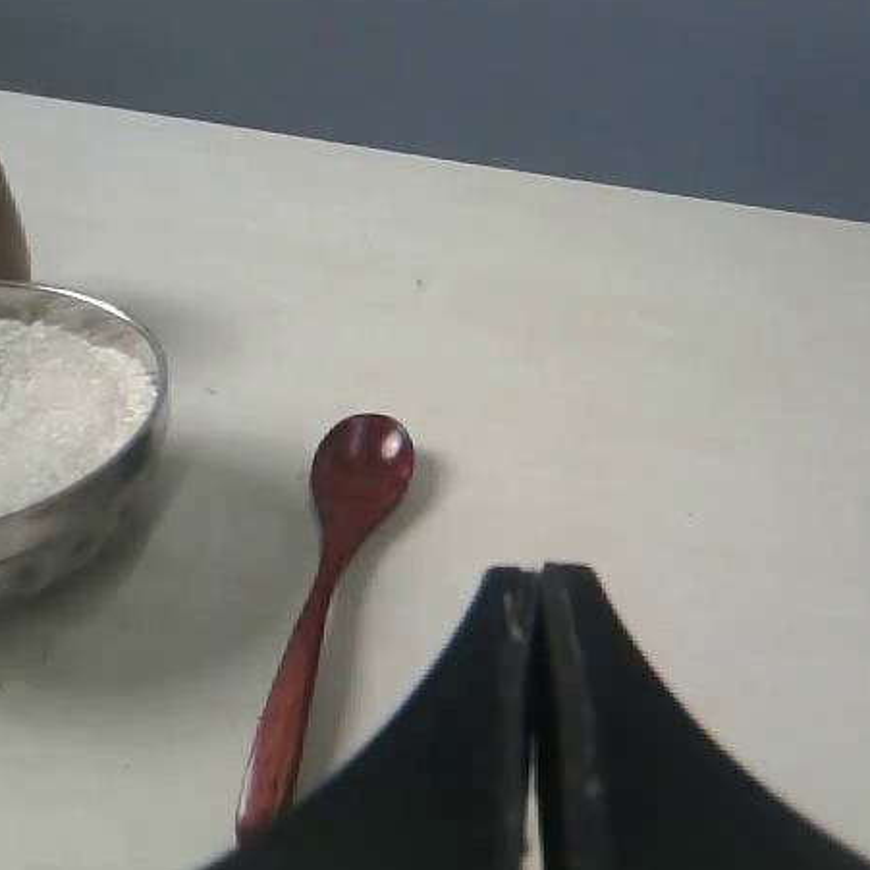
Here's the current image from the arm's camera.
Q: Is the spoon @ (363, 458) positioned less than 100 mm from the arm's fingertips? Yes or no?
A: no
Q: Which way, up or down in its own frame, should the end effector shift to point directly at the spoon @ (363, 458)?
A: down
